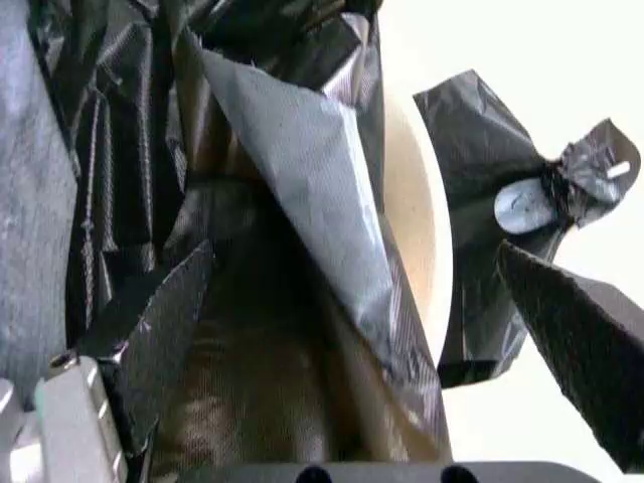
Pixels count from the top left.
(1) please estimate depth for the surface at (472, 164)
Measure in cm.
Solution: 41.2 cm.
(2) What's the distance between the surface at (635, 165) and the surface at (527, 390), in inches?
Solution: Just about 8.8 in.
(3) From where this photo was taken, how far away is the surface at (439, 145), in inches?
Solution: 16.1 in or so.
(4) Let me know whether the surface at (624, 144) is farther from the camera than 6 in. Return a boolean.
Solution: True
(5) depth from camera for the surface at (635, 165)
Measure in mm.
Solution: That's 341 mm.
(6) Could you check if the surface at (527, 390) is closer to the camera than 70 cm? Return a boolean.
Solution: True
